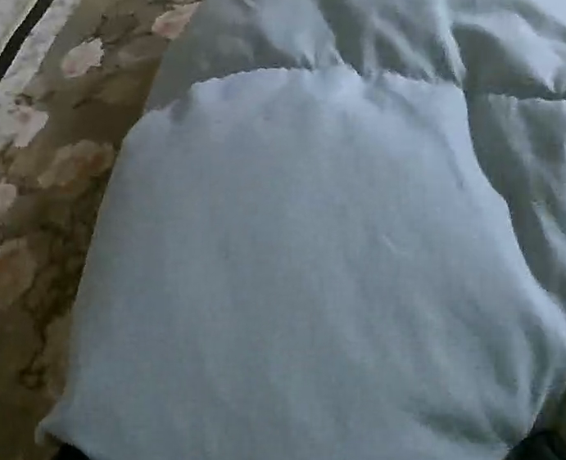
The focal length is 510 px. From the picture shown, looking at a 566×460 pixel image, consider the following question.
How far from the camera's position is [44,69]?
263mm

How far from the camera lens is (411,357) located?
89 millimetres

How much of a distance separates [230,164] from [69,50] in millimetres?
225

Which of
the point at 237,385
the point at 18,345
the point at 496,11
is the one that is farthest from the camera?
the point at 18,345

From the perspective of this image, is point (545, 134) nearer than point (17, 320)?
Yes

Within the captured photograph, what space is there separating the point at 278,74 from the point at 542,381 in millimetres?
88

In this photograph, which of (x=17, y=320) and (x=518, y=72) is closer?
(x=518, y=72)

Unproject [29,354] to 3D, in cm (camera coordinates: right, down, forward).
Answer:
(-10.6, 4.8, 18.6)

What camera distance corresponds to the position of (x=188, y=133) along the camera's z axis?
108 millimetres

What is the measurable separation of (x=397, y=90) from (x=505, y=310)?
5.3 cm

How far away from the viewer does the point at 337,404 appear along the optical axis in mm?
87

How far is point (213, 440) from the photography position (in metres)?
0.086

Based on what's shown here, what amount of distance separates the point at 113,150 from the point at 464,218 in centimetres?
18.4

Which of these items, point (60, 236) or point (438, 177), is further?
point (60, 236)

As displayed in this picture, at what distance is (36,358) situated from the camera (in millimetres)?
185

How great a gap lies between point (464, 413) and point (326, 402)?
1.10 inches

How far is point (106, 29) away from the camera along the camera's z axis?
27.6cm

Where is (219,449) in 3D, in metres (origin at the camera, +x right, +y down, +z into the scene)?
(-0.012, 0.040, 0.086)

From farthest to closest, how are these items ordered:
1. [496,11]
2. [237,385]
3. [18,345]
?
[18,345]
[496,11]
[237,385]

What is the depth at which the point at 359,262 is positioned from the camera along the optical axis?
93mm

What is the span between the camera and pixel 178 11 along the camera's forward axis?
10.95 inches

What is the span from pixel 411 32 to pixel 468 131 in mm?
28

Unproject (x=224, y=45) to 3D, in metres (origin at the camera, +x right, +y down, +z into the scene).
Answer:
(-0.015, -0.046, 0.119)
